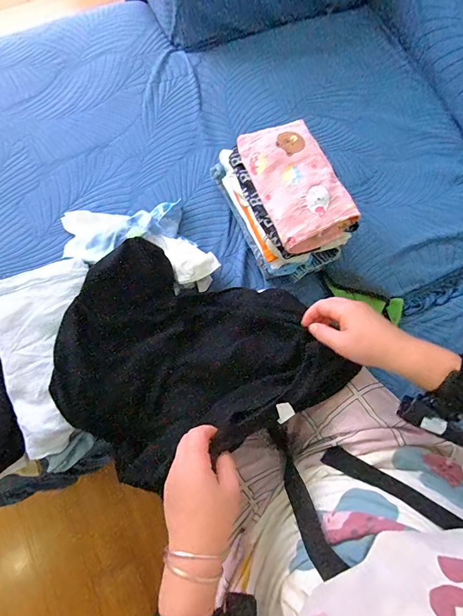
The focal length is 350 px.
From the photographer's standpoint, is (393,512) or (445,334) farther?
(445,334)

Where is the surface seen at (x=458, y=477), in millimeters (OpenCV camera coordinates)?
(288, 215, 450)

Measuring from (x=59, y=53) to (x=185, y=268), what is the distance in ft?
2.190

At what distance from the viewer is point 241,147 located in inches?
24.94

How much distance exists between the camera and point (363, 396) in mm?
514

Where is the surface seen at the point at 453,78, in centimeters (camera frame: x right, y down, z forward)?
(55.0, -56.7, 86.9)

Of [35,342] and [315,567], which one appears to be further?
[35,342]

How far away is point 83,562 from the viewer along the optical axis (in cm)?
107.1

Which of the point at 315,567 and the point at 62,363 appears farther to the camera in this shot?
the point at 62,363

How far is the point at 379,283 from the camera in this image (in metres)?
0.743

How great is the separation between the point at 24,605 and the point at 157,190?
1240 mm

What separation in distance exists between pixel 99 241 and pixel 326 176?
1.400ft

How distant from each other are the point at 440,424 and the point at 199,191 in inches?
24.48

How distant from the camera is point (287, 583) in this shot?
1.226ft

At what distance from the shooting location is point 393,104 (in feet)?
2.799

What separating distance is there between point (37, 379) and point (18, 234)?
39.7 cm

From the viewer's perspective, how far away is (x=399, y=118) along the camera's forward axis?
0.846m

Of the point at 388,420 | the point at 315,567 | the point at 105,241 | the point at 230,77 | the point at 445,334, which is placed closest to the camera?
the point at 315,567

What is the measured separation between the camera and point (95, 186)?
2.569 ft

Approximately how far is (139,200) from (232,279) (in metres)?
0.279

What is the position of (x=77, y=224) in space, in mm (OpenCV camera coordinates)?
(-331, -180, 752)

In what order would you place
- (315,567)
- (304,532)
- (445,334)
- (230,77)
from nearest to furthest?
1. (315,567)
2. (304,532)
3. (445,334)
4. (230,77)

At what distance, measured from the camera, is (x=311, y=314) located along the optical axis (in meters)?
0.473
